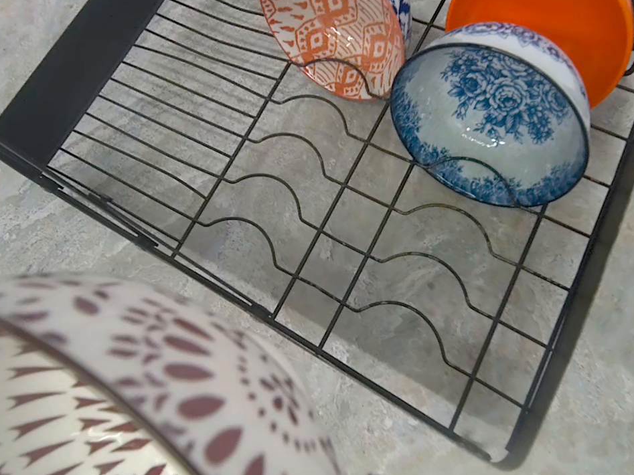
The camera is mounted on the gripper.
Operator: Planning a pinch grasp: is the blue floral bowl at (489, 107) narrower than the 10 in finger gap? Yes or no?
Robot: Yes
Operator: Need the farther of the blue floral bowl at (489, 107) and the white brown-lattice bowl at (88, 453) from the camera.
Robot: blue floral bowl
